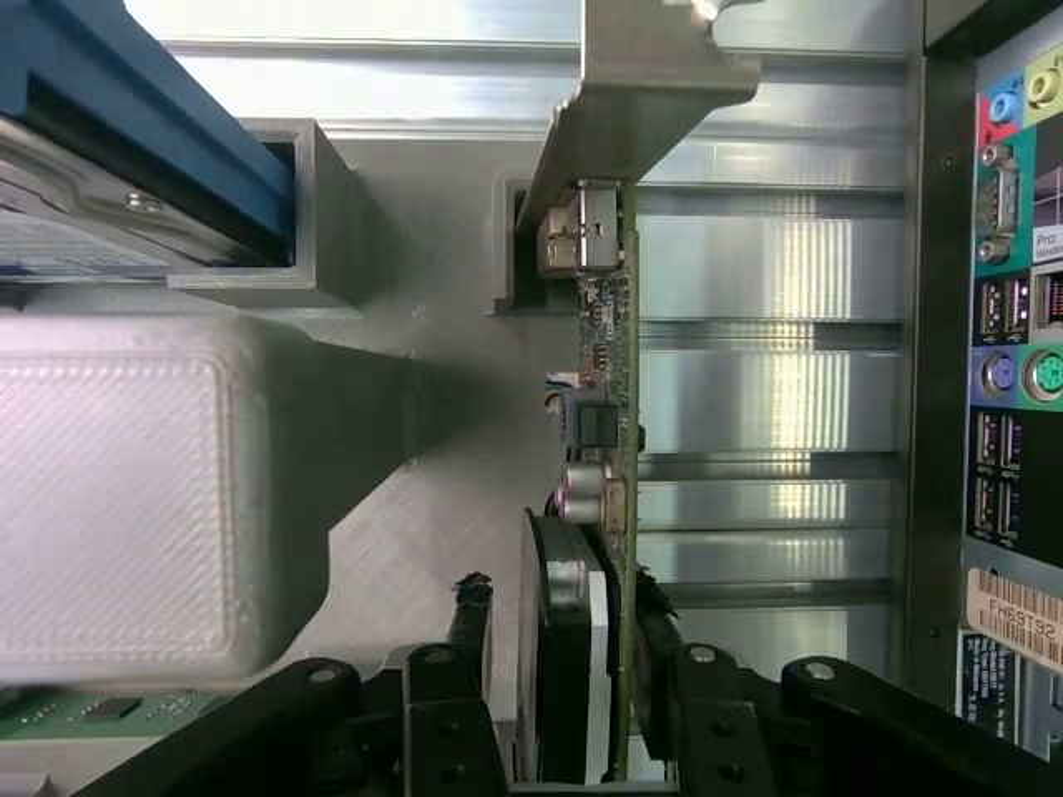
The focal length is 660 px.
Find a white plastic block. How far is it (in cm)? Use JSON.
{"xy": [118, 482], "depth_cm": 4.7}
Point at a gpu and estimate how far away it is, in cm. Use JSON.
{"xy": [602, 399], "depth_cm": 12.3}
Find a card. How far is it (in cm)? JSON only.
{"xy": [608, 314], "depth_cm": 12.3}
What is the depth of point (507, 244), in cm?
14.6
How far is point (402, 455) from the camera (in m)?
0.182
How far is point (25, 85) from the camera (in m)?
0.069
